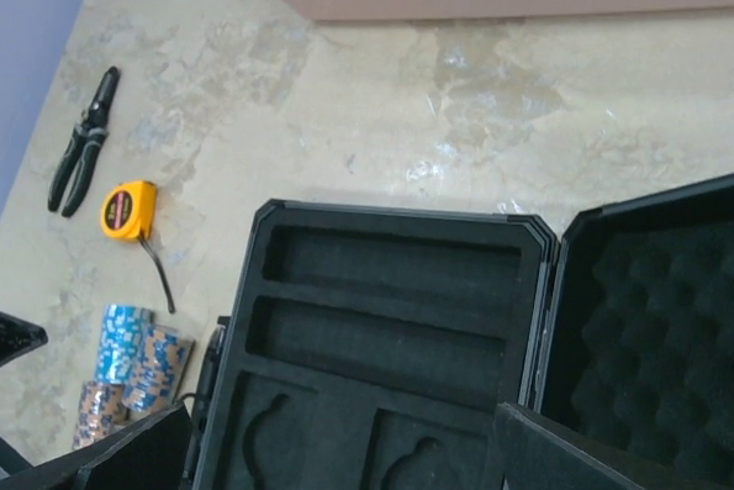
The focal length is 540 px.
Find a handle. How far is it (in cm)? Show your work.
Location: (69, 159)
Edges: (48, 210), (82, 128)
Apparent span = √((82 - 48)² + (210 - 128)²) = 89 px
Actual span ≈ 10.0 cm
Distance from the camera = focal length × actual span / apparent span = 540 × 10.0 / 89 = 60.7 cm
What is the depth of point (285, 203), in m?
0.38
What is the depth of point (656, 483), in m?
0.08
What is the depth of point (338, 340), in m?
0.36
